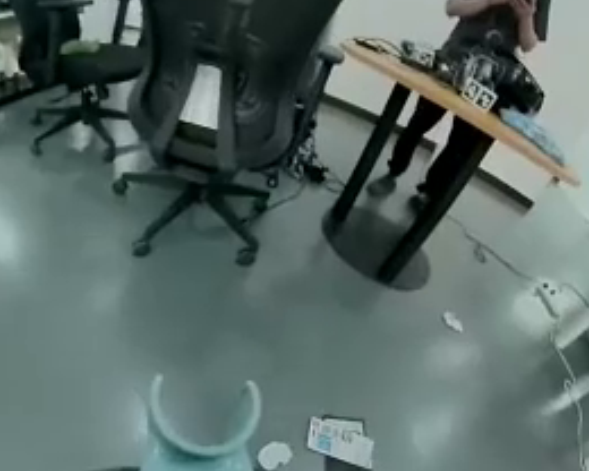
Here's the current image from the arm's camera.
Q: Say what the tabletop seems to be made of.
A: The tabletop seems to be made of wood.
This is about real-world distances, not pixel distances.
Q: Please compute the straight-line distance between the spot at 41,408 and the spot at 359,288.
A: approx. 1.28 meters
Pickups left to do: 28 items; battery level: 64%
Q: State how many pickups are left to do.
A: 28 items
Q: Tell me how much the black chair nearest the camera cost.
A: Can't tell from the photo.
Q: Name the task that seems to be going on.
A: Possibly picking up litter from the floor.
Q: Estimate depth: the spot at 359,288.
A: approx. 1.51 meters
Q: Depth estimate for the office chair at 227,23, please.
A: approx. 0.88 meters
